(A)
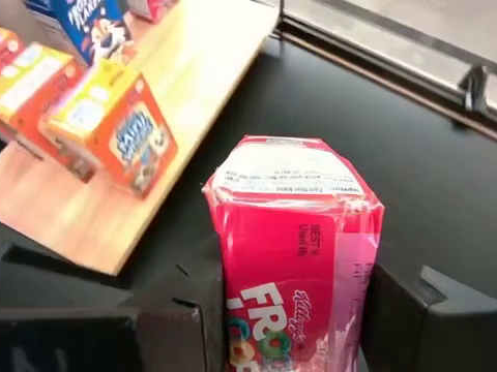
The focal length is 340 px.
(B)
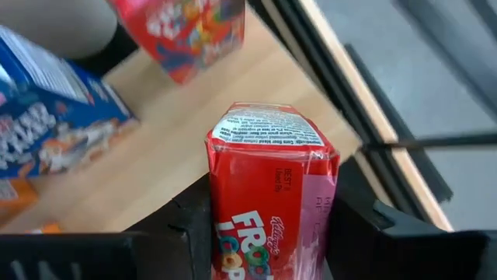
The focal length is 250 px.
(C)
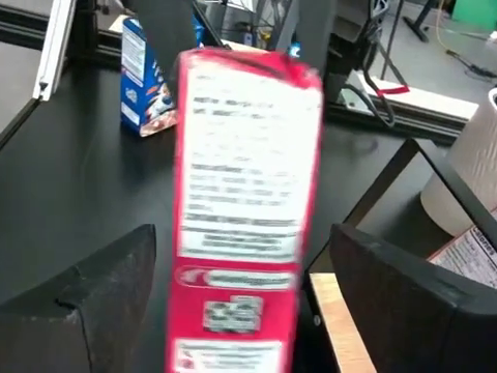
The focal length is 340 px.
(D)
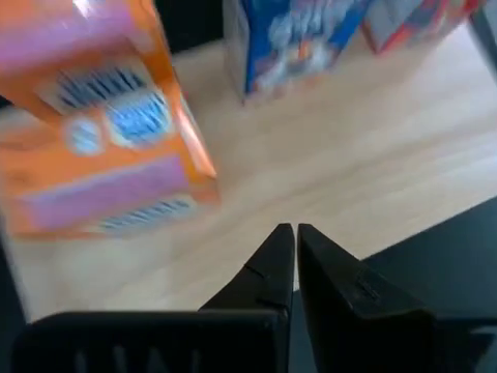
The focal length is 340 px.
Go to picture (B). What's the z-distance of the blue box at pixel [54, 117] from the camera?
It's 5.5 inches away.
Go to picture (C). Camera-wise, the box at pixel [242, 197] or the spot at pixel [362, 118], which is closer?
The box at pixel [242, 197], it seems.
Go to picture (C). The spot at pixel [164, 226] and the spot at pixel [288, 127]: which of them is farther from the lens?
That's the spot at pixel [164, 226].
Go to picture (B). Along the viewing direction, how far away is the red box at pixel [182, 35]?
About 6.0 inches from the camera.
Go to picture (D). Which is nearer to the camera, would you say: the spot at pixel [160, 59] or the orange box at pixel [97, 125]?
The orange box at pixel [97, 125] sits closer.
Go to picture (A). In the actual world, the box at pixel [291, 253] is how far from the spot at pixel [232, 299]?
I'd say 0.7 inches.
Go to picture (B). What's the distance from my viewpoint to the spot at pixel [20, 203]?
I'd estimate 8.1 inches.
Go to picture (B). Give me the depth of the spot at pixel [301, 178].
Depth: 2.9 inches.
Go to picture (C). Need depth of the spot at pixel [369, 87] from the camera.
I'd estimate 21.4 inches.
